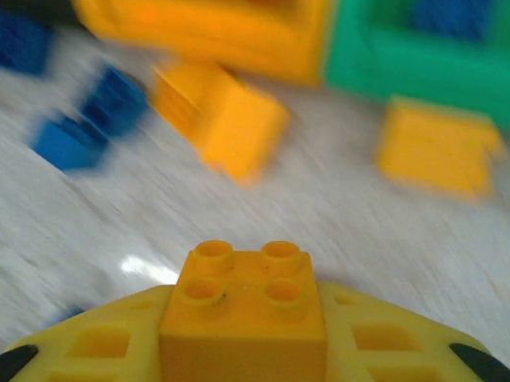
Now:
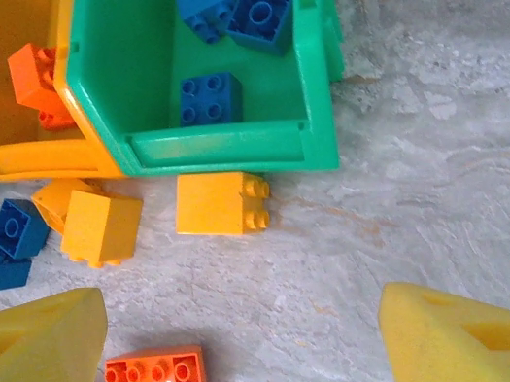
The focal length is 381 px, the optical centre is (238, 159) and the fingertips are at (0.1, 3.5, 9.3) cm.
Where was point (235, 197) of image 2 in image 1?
[477, 152]
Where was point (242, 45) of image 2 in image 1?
out of view
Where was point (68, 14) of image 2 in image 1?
out of view
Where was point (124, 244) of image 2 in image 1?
[258, 158]
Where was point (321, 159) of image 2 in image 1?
out of view
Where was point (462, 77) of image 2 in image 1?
out of view
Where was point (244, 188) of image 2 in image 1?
[493, 145]
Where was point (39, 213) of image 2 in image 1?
[144, 92]
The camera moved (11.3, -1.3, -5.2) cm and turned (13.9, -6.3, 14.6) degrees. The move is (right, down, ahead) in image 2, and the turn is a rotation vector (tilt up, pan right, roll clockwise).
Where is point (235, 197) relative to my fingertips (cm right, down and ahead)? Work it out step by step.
Match in image 1: (477, 152)
Lens distortion: small
With the camera's turn undone = (477, 152) rotated by (-13.9, 6.3, -14.6) degrees = (543, 176)
Disparity in x = 543 − 235 = 308 px
Pixels from centre = 543 − 238 = 305 px
Depth = (focal length × move right − pixels from centre × move ahead) ÷ disparity = (381 × 11.3 − 305 × (-5.2)) ÷ 308 = (4305.3 − (-1586)) ÷ 308 = 5891.3 ÷ 308 = 19.1 cm
Right of the camera = (x − centre x) × depth ÷ focal length = (235 − 238) × 19.1 ÷ 381 = -0.2 cm
Down from the camera = (y − centre y) × depth ÷ focal length = (197 − 159) × 19.1 ÷ 381 = 1.9 cm
From the fingertips = (right, down, depth) − fingertips = (-0.2, 1.9, 19.1) − (0.1, 3.5, 9.3) = (-0.3, -1.6, 9.8) cm
Between the fingers? no
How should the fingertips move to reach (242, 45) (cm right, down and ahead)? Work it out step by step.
Match in image 1: out of view, so can't triangulate
Depth by eye ≈ 22.6 cm
Right of the camera = (x − centre x) × depth ÷ focal length = (242 − 238) × 22.6 ÷ 381 = 0.2 cm
Down from the camera = (y − centre y) × depth ÷ focal length = (45 − 159) × 22.6 ÷ 381 = -6.8 cm
From the fingertips = (right, down, depth) − fingertips = (0.2, -6.8, 22.6) − (0.1, 3.5, 9.3) = (0.1, -10.3, 13.3) cm
Between the fingers? no
